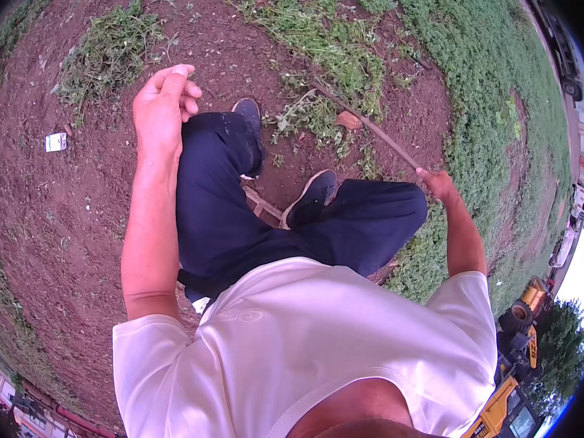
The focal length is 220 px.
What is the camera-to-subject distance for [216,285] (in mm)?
404

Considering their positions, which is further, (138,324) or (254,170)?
(254,170)

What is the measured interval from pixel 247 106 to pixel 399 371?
73.2 centimetres

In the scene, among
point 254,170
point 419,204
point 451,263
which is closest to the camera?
point 451,263

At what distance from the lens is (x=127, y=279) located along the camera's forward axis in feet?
0.808

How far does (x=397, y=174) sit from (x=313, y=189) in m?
0.443

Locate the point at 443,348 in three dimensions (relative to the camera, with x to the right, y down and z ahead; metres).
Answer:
(0.160, 0.134, 0.164)

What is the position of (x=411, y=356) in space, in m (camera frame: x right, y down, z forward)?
(0.118, 0.131, 0.163)

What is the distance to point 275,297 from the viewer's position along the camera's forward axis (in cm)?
28.3

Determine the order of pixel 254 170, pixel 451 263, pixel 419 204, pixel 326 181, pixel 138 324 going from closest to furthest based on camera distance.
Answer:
pixel 138 324 → pixel 451 263 → pixel 419 204 → pixel 254 170 → pixel 326 181

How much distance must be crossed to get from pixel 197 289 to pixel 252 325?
0.245m

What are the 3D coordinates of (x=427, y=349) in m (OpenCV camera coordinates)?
(0.140, 0.132, 0.168)

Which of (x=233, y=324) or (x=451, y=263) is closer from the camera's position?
(x=233, y=324)

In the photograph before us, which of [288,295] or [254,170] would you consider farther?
[254,170]

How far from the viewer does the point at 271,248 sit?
0.430 metres

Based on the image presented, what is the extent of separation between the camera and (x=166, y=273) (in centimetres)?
27.9

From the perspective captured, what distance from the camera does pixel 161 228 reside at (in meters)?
0.260

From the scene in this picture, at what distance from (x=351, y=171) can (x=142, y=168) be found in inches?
30.64

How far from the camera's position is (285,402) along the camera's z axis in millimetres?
137

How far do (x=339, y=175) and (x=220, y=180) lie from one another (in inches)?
23.54

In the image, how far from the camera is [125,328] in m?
0.199

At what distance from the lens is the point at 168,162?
0.228 metres

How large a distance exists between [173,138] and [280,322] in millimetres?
236
